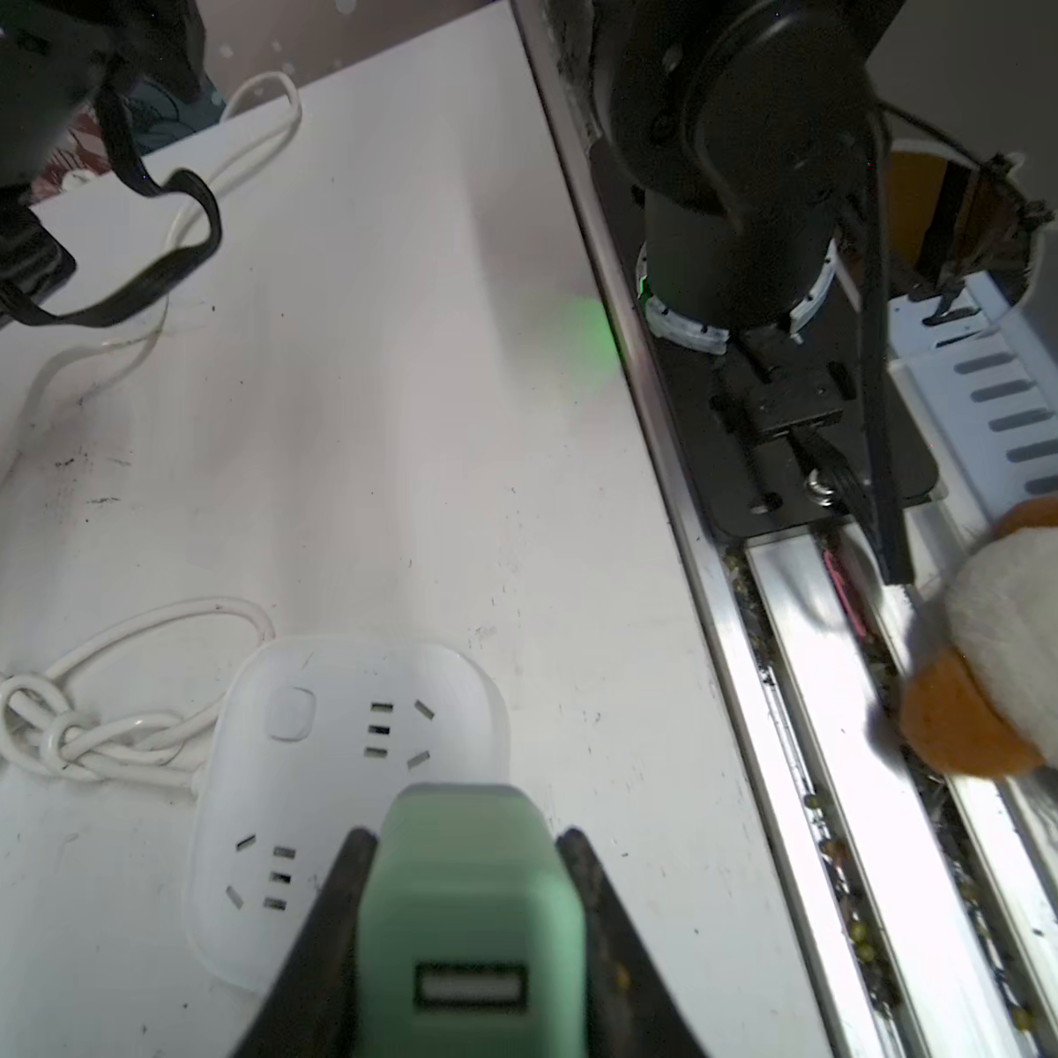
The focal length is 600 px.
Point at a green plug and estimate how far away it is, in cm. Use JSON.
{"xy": [469, 915], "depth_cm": 6.6}
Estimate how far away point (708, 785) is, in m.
0.183
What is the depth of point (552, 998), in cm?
6.6
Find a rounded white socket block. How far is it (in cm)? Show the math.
Position in the image: (346, 724)
Opposite edges: (185, 888), (455, 651)
Apparent size = √((455 − 185)² + (888 − 651)²) = 359 px
Physical size ≈ 11.0 cm
Distance from the camera = focal length × physical size ÷ apparent size = 600 × 11.0 ÷ 359 = 18.4 cm
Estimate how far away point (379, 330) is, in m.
0.290
